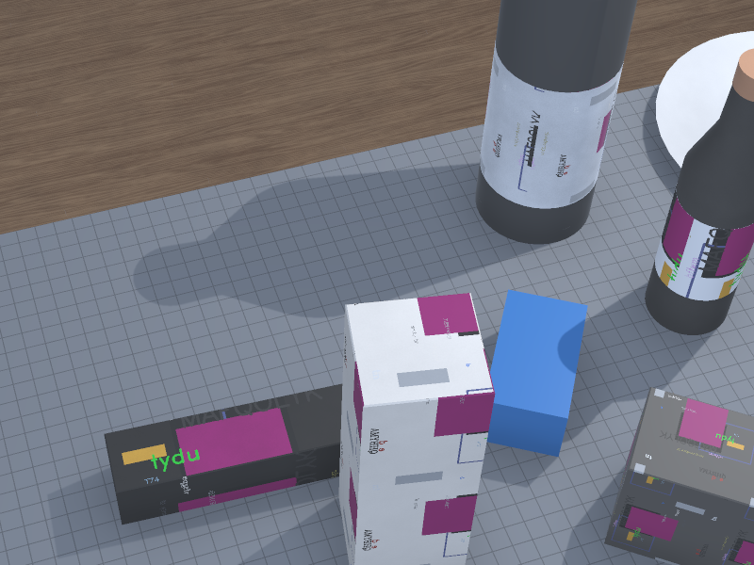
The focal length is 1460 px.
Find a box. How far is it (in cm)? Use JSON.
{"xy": [226, 454], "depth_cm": 91.3}
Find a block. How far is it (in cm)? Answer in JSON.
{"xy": [534, 371], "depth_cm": 95.5}
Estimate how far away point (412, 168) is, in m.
1.130
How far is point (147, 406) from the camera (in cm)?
98.2
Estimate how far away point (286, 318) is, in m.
1.033
